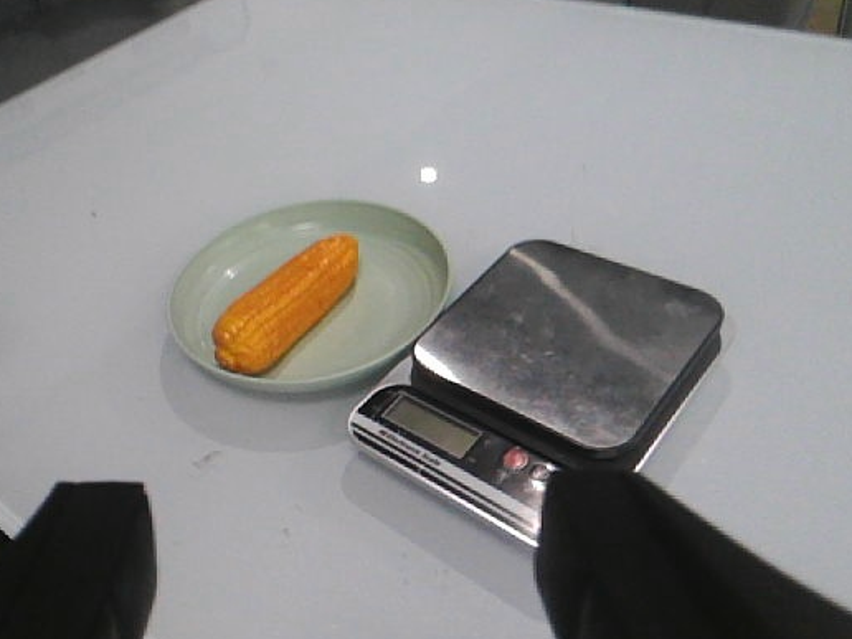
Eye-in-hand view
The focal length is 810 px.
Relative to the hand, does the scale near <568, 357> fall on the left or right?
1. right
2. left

1.

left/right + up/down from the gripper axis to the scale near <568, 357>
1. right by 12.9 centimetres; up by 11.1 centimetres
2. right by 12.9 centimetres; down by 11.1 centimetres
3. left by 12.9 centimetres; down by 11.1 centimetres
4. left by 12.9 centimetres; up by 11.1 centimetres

2.

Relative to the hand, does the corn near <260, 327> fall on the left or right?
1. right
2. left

2.

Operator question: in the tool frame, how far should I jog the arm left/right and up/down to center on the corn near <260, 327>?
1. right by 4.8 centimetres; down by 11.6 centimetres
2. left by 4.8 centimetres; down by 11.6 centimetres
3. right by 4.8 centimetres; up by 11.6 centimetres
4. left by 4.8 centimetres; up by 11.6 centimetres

2.

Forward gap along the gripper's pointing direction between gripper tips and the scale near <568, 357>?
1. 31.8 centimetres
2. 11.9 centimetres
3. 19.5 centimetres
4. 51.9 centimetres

1.

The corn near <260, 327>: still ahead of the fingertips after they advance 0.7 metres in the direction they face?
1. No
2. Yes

1.

